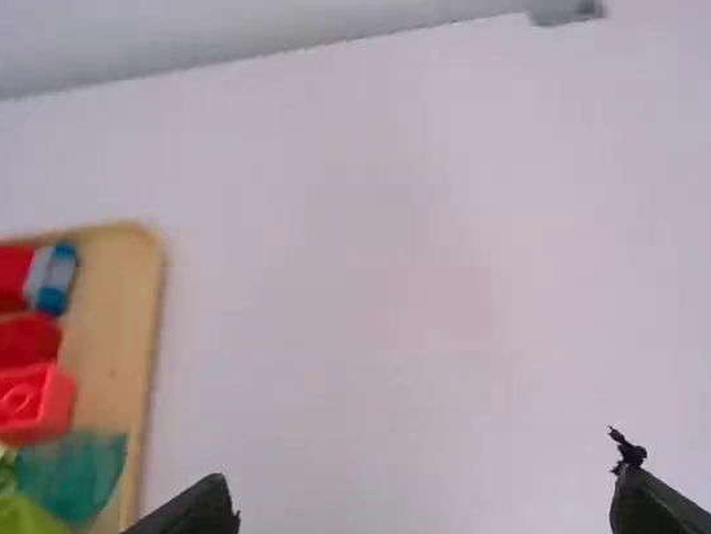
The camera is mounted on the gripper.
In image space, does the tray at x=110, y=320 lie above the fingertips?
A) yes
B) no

A

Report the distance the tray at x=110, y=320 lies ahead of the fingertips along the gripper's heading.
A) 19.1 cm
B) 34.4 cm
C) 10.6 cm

A

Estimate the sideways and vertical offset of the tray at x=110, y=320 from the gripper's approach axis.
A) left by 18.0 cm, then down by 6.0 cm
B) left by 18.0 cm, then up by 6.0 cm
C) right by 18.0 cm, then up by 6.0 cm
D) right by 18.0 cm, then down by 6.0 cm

A

